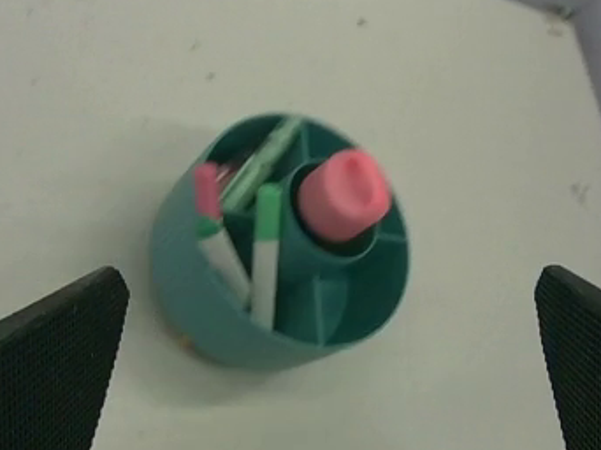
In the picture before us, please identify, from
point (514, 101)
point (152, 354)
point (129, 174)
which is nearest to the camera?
point (152, 354)

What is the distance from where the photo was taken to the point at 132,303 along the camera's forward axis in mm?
434

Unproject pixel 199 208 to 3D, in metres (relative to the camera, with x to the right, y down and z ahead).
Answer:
(-0.052, -0.009, 0.361)

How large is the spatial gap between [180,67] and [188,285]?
20.5 cm

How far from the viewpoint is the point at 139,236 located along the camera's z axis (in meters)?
0.453

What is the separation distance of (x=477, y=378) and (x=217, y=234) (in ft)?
0.992

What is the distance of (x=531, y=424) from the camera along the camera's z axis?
568 millimetres

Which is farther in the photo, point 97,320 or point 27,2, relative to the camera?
point 27,2

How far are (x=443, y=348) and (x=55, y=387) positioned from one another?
46.2cm

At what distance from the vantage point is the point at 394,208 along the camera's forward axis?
448mm

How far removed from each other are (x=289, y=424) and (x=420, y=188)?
0.249m

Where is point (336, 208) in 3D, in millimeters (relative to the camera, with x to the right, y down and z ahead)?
(19, -9, 350)

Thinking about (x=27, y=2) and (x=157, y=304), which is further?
(x=27, y=2)

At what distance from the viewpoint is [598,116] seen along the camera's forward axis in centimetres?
82.1

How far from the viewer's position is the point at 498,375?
570 mm

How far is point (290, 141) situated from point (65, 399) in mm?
309

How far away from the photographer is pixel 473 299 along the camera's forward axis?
1.930 feet

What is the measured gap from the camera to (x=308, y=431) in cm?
46.2

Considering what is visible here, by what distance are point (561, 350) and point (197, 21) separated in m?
0.472

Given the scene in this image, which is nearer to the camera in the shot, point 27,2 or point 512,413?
point 27,2

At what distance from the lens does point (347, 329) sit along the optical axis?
44.0cm

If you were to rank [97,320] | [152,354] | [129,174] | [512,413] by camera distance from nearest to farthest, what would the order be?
[97,320] < [152,354] < [129,174] < [512,413]

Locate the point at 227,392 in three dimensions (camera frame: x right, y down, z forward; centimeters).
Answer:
(-4.5, 10.6, 44.3)
